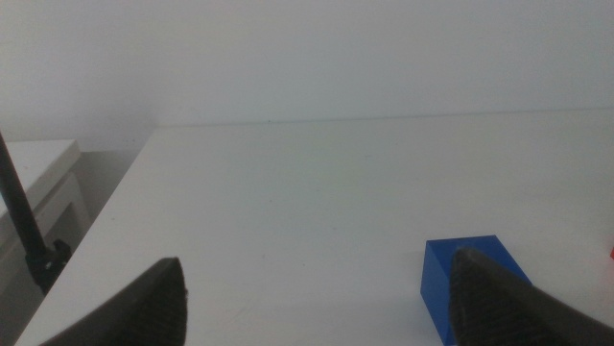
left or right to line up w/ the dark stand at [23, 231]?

left

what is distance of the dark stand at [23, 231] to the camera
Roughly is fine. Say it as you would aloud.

forty-three centimetres

